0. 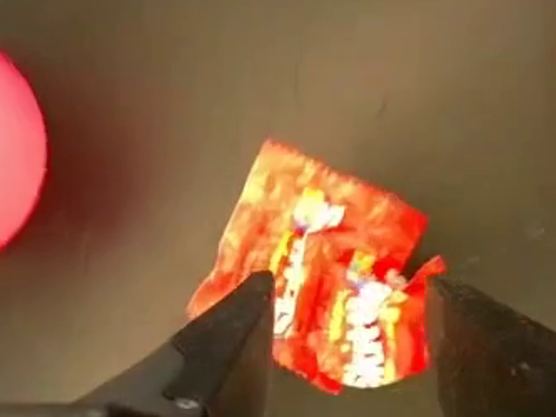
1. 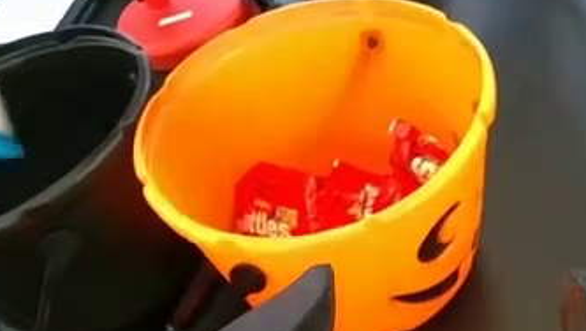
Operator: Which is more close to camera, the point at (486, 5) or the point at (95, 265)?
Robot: Looks like the point at (95, 265).
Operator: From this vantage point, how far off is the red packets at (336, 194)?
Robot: The depth is 13.5 inches.
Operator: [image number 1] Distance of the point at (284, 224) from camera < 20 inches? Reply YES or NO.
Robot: YES
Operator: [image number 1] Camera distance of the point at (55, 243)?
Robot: The point at (55, 243) sits about 11.0 inches away.
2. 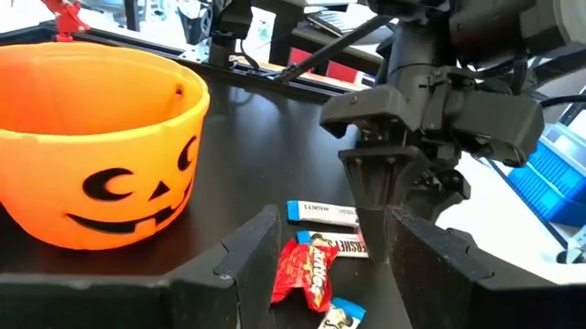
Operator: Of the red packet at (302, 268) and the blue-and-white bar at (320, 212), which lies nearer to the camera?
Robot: The red packet, by the look of it.
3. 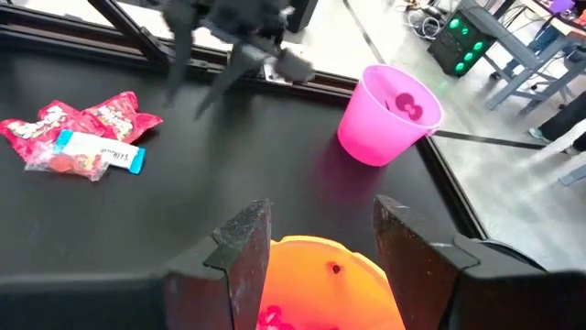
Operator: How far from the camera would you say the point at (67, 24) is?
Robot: I'd estimate 17.7 inches.
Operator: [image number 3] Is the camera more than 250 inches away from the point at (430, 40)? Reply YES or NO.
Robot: NO
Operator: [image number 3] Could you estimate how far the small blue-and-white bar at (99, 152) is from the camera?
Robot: About 13.5 inches from the camera.
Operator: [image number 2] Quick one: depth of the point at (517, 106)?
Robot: I'd estimate 7.6 inches.
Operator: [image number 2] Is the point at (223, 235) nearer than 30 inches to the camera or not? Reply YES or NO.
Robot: YES
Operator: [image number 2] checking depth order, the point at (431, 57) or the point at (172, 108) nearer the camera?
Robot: The point at (431, 57) is nearer the lens.
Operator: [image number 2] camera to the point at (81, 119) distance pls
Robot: Roughly 12.0 inches.
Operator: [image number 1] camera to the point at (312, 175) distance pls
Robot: Estimated at 14.3 inches.
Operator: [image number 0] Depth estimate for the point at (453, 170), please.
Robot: It's roughly 9.2 inches from the lens.
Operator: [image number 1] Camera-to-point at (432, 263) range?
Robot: Close to 10.0 inches.
